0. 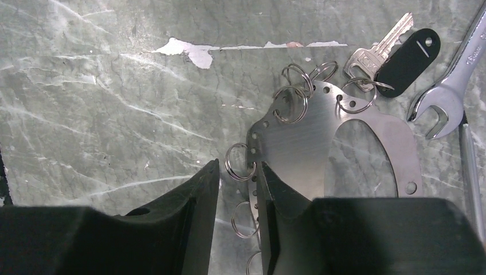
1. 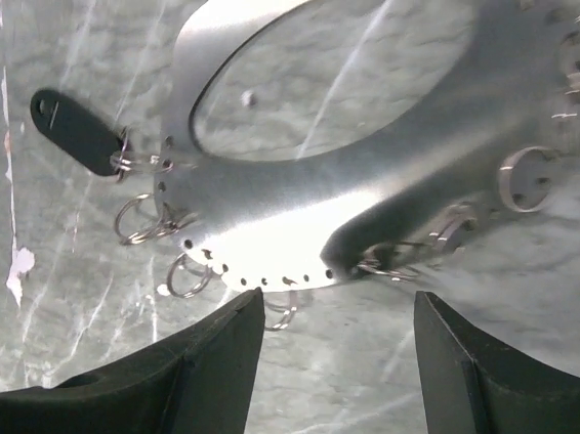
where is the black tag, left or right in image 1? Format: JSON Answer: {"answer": "left"}
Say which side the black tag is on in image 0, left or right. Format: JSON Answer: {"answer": "right"}
